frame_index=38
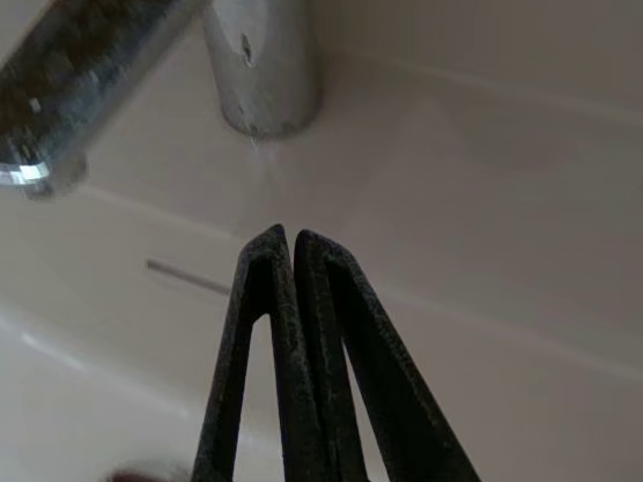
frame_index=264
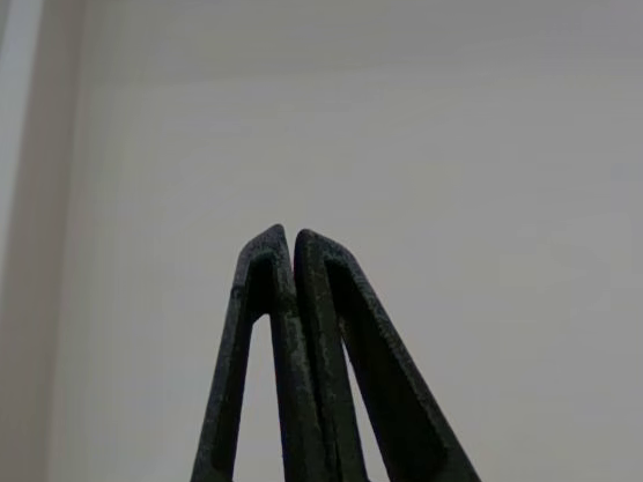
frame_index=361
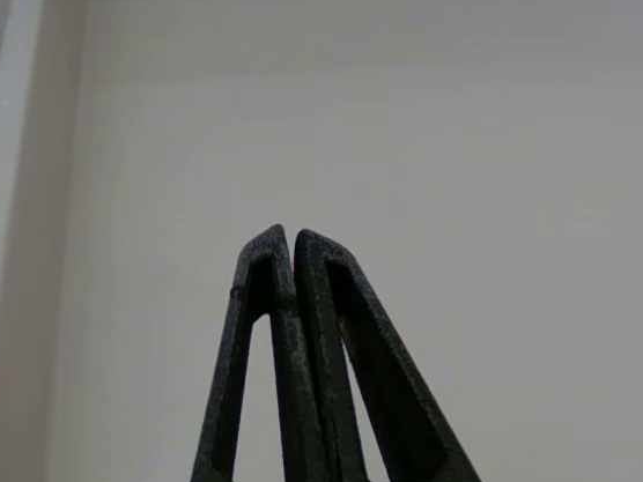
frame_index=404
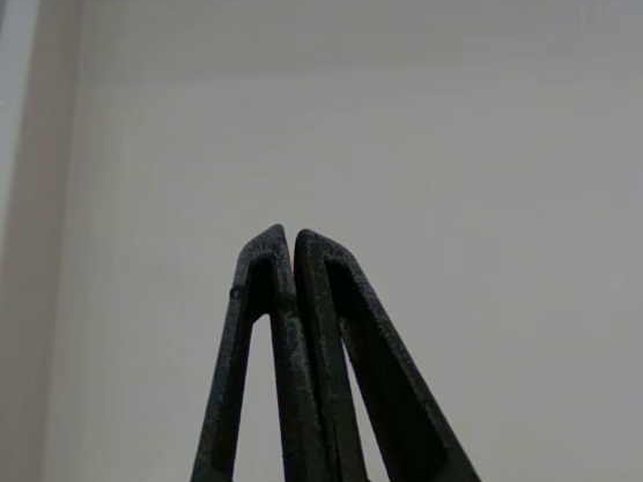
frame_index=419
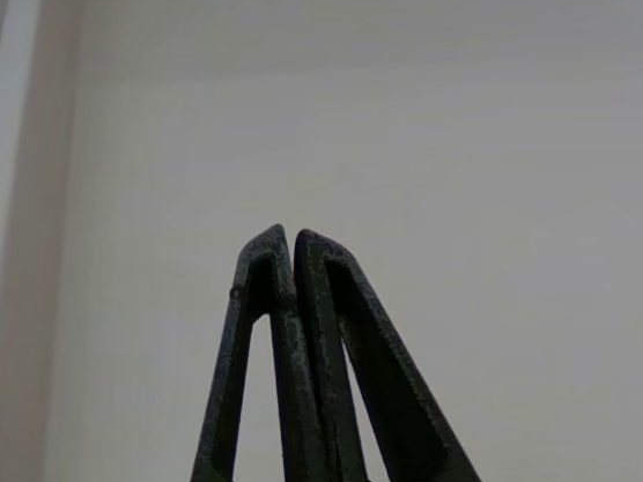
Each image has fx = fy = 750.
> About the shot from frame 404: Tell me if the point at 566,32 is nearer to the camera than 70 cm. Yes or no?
yes
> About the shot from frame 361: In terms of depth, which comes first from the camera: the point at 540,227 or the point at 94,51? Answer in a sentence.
In the comparison between the point at 540,227 and the point at 94,51, the closer to the camera is the point at 540,227.
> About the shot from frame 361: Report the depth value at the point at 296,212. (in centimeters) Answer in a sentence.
The distance between the lens and the point at 296,212 is 32.7 cm.
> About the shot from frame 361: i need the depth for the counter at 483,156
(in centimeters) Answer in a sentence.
The distance from the camera to the counter at 483,156 is 35.4 cm.
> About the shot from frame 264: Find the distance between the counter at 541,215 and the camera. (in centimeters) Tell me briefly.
The counter at 541,215 sits 33.5 cm from the camera.
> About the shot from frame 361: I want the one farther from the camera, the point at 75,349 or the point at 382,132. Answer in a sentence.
Of the point at 75,349 and the point at 382,132, the more distant from the viewpoint is the point at 382,132.
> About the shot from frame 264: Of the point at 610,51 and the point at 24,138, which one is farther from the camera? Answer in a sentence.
In terms of distance to the camera, between the point at 24,138 and the point at 610,51 the larger belongs to the point at 610,51.
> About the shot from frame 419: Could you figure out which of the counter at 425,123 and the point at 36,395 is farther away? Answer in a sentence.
Between the counter at 425,123 and the point at 36,395, the object deeper in the scene is the counter at 425,123.
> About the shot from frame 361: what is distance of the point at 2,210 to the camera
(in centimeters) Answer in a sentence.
Relative to the camera, the point at 2,210 sits at a depth of 24.9 cm.
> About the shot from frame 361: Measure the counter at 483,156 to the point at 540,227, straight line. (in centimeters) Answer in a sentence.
The vector from the counter at 483,156 to the point at 540,227 has a length of 4.5 cm.
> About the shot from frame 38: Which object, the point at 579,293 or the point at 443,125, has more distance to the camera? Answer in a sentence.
Out of the point at 579,293 and the point at 443,125, the one further from the camera is the point at 443,125.
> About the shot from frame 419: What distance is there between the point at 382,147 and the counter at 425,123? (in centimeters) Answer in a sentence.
The point at 382,147 and the counter at 425,123 are 2.7 cm apart.
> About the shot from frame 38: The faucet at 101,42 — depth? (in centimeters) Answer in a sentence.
The faucet at 101,42 has a depth from the camera of 23.4 cm.
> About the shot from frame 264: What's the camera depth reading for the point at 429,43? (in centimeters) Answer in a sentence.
The estimated depth of the point at 429,43 from the camera is 40.5 cm.
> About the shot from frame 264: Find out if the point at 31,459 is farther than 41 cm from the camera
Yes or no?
no
